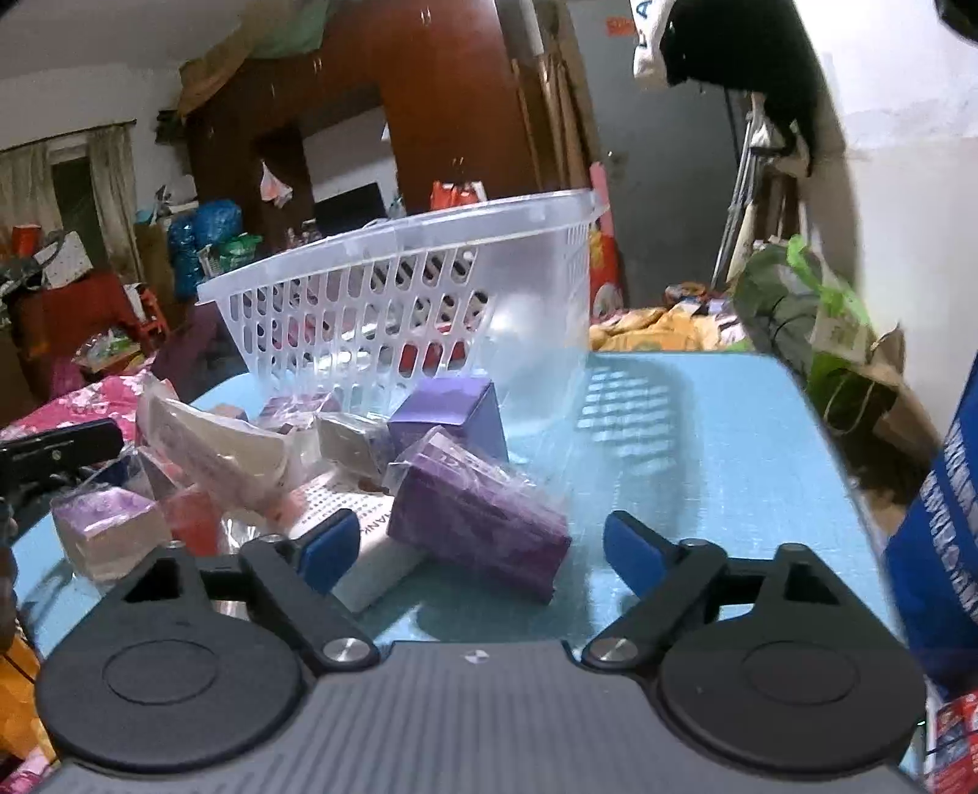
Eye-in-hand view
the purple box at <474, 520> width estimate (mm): 41
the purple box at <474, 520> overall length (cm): 6.1
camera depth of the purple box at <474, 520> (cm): 15.0
